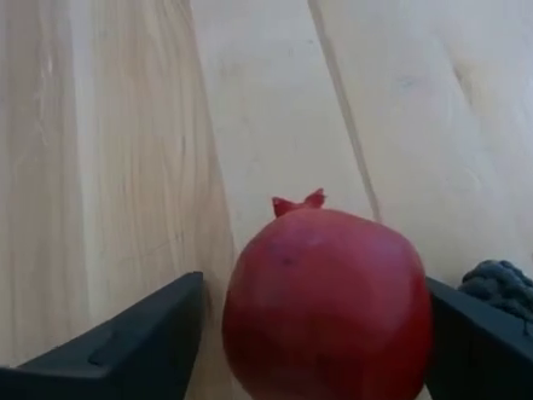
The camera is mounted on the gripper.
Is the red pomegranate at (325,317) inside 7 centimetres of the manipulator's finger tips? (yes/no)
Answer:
Yes
